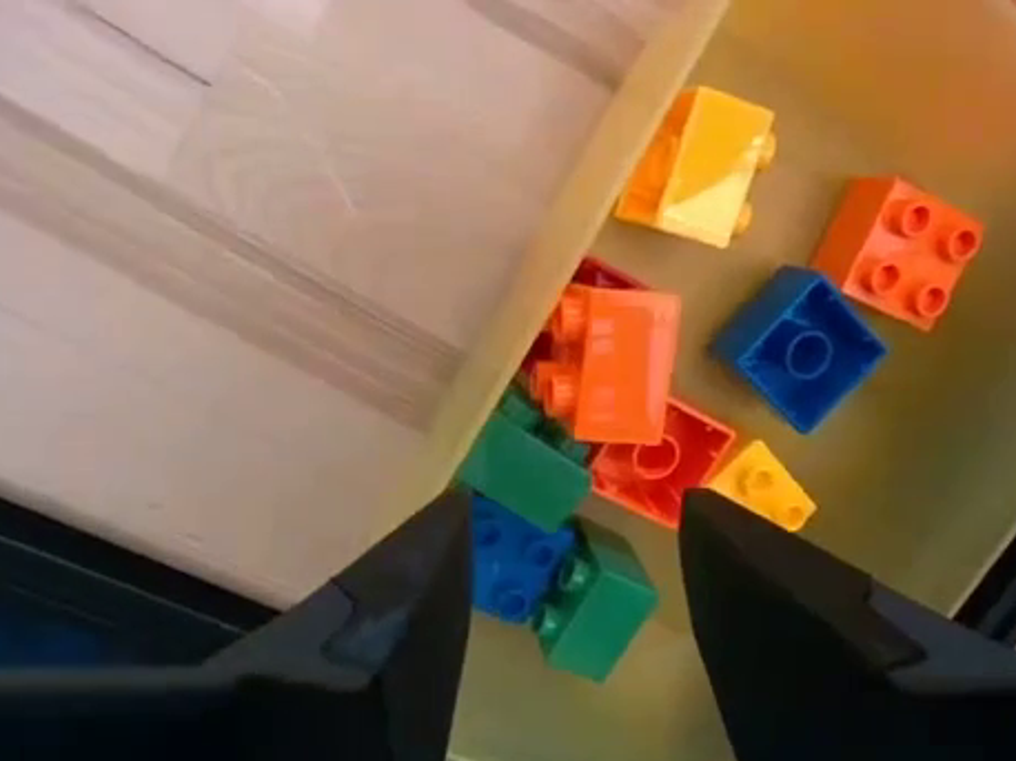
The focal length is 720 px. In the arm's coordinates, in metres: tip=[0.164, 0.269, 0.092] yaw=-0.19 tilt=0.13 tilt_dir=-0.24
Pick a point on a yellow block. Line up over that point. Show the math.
Yellow block: pixel (706, 156)
Where the gripper would land: (535, 386)
Offset right in the image ≈ 0.038 m
Offset up in the image ≈ 0.050 m
Image right, in the arm's axes = (cos(yaw), sin(yaw)) = (cos(-0.19), sin(-0.19)) = (0.982, -0.189)
Image up, in the arm's axes = (-sin(yaw), cos(yaw)) = (0.189, 0.982)
Move = offset right × image right + offset up × image up = 0.038 × (0.982, -0.189) + 0.050 × (0.189, 0.982) = (0.047, 0.042) m
Goal = tip + move = (0.164, 0.269) + (0.047, 0.042) = (0.211, 0.311) m
Length of the move = √(0.047² + 0.042²) = 0.063 m
Lined up before the move (within 0.02 m)? 0.063 ≥ 0.02, so no
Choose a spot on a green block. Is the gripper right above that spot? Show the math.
Green block: pixel (602, 600)
Where the gripper would land: (535, 386)
Offset right in the image ≈ 0.018 m
Offset up in the image ≈ -0.061 m
Image right, in the arm's axes = (cos(yaw), sin(yaw)) = (cos(-0.19), sin(-0.19)) = (0.982, -0.189)
Image up, in the arm's axes = (-sin(yaw), cos(yaw)) = (0.189, 0.982)
Move = offset right × image right + offset up × image up = 0.018 × (0.982, -0.189) + (-0.061) × (0.189, 0.982) = (0.006, -0.063) m
Goal = tip + move = (0.164, 0.269) + (0.006, -0.063) = (0.170, 0.206) m
Length of the move = √(0.006² + (-0.063)²) = 0.063 m
Lined up (within 0.02 m)? 0.063 ≥ 0.02, so no
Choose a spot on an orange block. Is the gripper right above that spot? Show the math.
Orange block: pixel (899, 247)
Where the gripper would land: (535, 386)
Offset right in the image ≈ 0.098 m
Offset up in the image ≈ 0.027 m
Image right, in the arm's axes = (cos(yaw), sin(yaw)) = (cos(-0.19), sin(-0.19)) = (0.982, -0.189)
Image up, in the arm's axes = (-sin(yaw), cos(yaw)) = (0.189, 0.982)
Move = offset right × image right + offset up × image up = 0.098 × (0.982, -0.189) + 0.027 × (0.189, 0.982) = (0.101, 0.008) m
Goal = tip + move = (0.164, 0.269) + (0.101, 0.008) = (0.265, 0.277) m
Length of the move = √(0.101² + 0.008²) = 0.101 m
Lined up (within 0.02 m)? 0.101 ≥ 0.02, so no
